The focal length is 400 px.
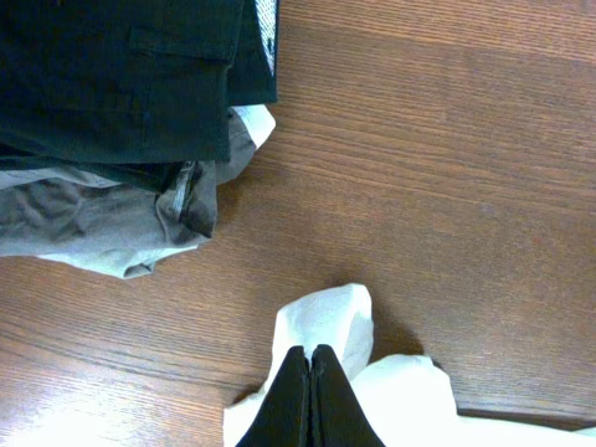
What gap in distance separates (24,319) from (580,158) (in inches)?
16.44

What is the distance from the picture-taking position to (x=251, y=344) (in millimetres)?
292

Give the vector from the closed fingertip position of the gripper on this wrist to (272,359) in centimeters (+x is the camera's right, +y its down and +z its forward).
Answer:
(-2.1, 6.4, 19.5)

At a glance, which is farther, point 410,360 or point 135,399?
point 135,399

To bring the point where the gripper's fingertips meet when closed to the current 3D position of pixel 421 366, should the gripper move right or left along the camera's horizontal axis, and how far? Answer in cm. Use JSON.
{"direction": "right", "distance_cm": 8.1}

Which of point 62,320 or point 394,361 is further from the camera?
point 62,320

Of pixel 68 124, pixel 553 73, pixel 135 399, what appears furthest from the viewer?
pixel 135 399

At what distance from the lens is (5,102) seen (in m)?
0.21

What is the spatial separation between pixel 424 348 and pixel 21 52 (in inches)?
11.74

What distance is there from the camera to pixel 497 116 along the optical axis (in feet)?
0.89

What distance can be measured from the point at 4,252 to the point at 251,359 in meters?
0.17

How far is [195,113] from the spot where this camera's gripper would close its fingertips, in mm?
158

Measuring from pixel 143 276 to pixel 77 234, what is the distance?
6.7 cm

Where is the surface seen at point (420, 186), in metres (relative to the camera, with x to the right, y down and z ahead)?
(0.085, -0.026, 0.278)

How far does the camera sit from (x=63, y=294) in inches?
12.01

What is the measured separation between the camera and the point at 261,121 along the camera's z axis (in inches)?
10.42

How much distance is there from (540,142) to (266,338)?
0.24 meters

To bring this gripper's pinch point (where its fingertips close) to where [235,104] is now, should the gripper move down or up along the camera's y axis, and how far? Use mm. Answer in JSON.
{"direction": "up", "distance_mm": 103}

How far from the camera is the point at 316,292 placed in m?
0.28

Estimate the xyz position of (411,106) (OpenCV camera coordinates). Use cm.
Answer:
(7.9, -8.2, 27.7)

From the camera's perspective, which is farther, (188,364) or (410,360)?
(188,364)

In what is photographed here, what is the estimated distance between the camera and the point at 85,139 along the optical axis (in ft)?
0.69

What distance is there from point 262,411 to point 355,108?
247 mm

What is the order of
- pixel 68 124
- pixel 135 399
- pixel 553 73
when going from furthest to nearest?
pixel 135 399 > pixel 553 73 > pixel 68 124

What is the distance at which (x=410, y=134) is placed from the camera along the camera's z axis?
0.28 meters

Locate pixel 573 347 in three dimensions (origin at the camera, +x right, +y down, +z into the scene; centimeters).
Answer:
(19.1, 8.6, 26.9)

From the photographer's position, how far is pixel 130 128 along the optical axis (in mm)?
212
